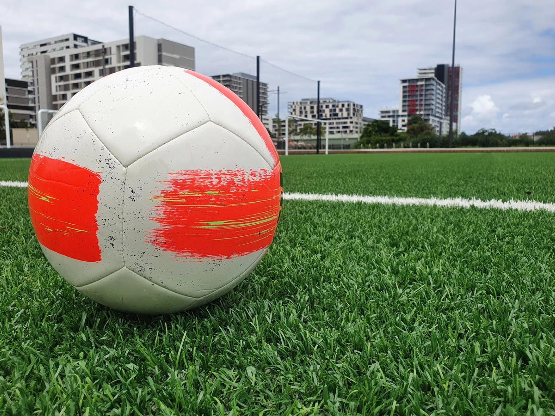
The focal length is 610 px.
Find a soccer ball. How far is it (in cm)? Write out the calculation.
Location: (155, 190)
Edges: (30, 210), (279, 168)
Apparent size = √((279 − 30)² + (210 − 168)²) = 253 px
Actual size ≈ 22.0 cm
Depth = focal length × actual size ÷ apparent size = 610 × 22.0 ÷ 253 = 53.0 cm
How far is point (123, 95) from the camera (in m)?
0.54
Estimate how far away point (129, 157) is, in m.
0.51
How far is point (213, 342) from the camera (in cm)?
54.4
